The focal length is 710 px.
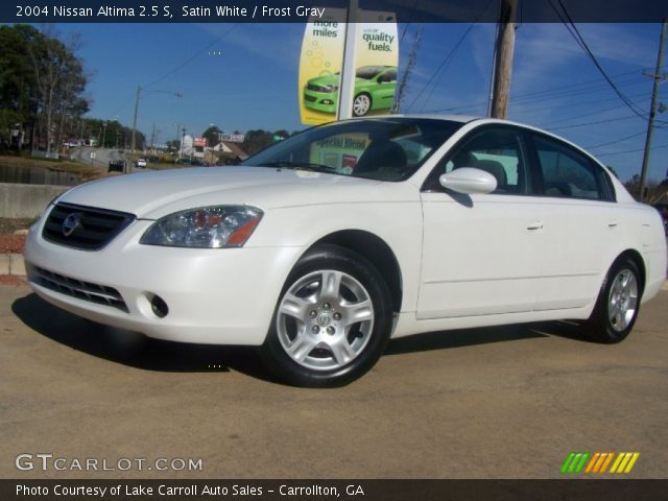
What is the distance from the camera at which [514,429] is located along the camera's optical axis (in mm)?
3447

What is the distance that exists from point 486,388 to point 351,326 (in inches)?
35.8

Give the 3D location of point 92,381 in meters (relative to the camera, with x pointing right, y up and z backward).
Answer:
(-1.22, -0.66, -3.58)

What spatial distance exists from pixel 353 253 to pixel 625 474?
168 cm

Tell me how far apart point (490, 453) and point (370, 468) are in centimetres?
61

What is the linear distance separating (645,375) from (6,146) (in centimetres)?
8234

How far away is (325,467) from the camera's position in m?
2.83

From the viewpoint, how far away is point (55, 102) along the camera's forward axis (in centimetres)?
7375

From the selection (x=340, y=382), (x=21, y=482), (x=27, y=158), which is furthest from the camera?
(x=27, y=158)

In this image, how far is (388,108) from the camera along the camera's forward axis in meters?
11.9

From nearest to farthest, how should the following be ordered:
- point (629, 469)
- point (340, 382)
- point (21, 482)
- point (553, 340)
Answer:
point (21, 482) → point (629, 469) → point (340, 382) → point (553, 340)

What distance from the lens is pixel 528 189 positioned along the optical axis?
4812 millimetres

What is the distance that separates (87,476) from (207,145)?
7674 centimetres

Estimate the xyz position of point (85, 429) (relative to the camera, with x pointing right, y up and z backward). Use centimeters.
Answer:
(-105, -76, -300)

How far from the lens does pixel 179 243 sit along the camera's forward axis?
338 centimetres

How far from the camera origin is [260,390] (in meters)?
3.63

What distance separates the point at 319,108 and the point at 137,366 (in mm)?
8241

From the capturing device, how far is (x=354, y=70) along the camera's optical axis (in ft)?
33.3

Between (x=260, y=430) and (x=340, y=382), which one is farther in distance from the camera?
(x=340, y=382)

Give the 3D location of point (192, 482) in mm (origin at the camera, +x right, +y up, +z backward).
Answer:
(-519, -852, -2607)

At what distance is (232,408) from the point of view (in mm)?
3357

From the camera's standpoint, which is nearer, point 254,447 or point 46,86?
point 254,447

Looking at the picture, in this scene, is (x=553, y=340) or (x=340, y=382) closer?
(x=340, y=382)
